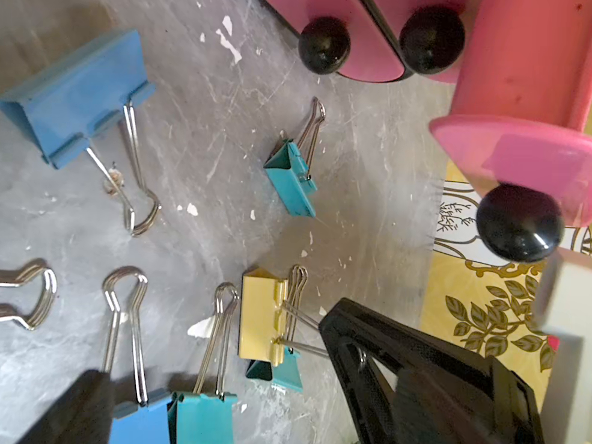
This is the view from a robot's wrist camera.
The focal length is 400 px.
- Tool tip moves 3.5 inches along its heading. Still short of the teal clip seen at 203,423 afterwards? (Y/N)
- N
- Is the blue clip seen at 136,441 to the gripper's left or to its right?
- left
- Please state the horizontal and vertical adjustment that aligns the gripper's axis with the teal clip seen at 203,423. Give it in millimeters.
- left: 23 millimeters and down: 122 millimeters
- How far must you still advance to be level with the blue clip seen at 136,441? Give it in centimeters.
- ~4.3 centimeters
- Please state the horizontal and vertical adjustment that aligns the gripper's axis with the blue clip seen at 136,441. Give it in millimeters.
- left: 48 millimeters and down: 90 millimeters
